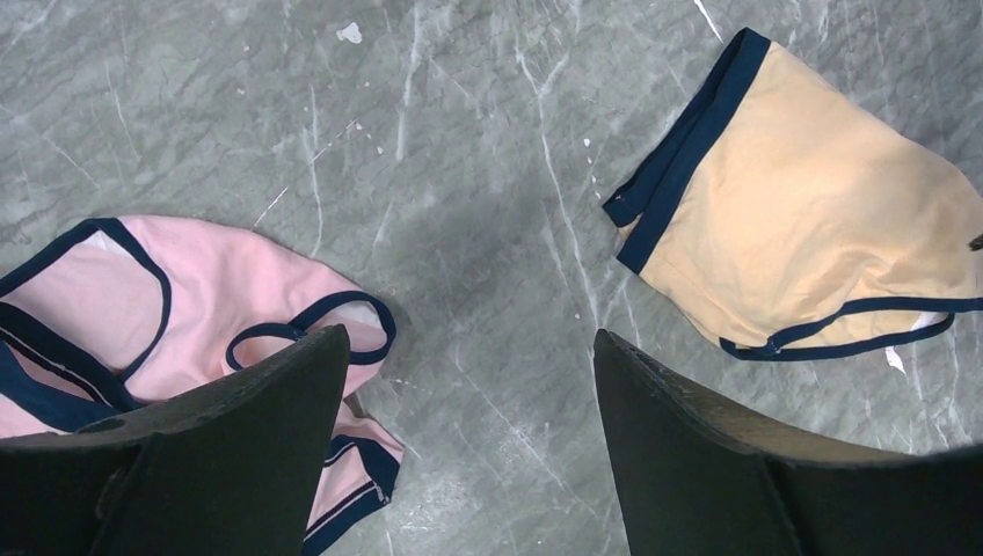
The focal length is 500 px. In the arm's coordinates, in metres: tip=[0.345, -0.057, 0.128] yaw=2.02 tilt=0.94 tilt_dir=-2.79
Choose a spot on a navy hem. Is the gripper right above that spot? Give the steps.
Navy hem: at (649, 196)
Spot straight below the gripper: (452, 323)
Error right in the picture ~ 0.107 m
Error up in the picture ~ 0.070 m
Picture right, in the arm's axes = (cos(yaw), sin(yaw)) = (cos(2.02), sin(2.02)) = (-0.434, 0.901)
Picture up, in the arm's axes = (-sin(yaw), cos(yaw)) = (-0.901, -0.434)
Move = error right * picture right + error up * picture up = 0.107 * (-0.434, 0.901) + 0.070 * (-0.901, -0.434) = (-0.110, 0.066) m
Target = tip + move = (0.345, -0.057) + (-0.110, 0.066) = (0.235, 0.009) m
Distance to move = sqrt((-0.110)**2 + 0.066**2) = 0.128 m
Lined up (within 0.02 m)? 0.128 >= 0.02, so no
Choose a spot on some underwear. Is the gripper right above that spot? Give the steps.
Underwear: at (796, 220)
Spot straight below the gripper: (452, 323)
Error right in the picture ~ 0.190 m
Error up in the picture ~ 0.058 m
Picture right, in the arm's axes = (cos(yaw), sin(yaw)) = (cos(2.02), sin(2.02)) = (-0.434, 0.901)
Picture up, in the arm's axes = (-sin(yaw), cos(yaw)) = (-0.901, -0.434)
Move = error right * picture right + error up * picture up = 0.190 * (-0.434, 0.901) + 0.058 * (-0.901, -0.434) = (-0.135, 0.146) m
Target = tip + move = (0.345, -0.057) + (-0.135, 0.146) = (0.210, 0.089) m
Distance to move = sqrt((-0.135)**2 + 0.146**2) = 0.199 m
Lined up (within 0.02 m)? 0.199 >= 0.02, so no
